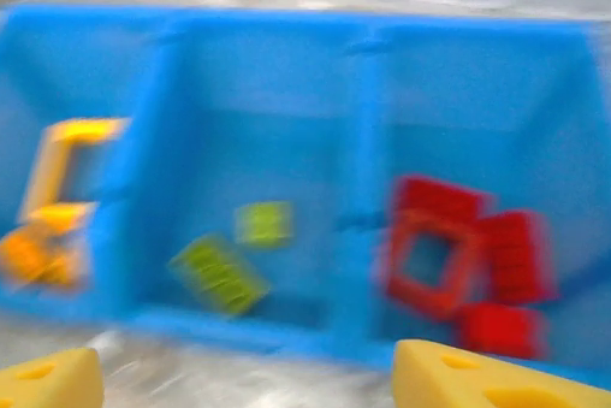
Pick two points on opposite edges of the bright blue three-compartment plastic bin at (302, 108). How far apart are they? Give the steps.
Real size ≈ 24.1 cm
Opposite edges: (253, 350), (267, 12)
Apparent size = √((267 - 253)² + (350 - 12)²) = 338 px
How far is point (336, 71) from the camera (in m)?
0.372
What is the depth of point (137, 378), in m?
0.341
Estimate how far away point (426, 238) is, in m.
0.363
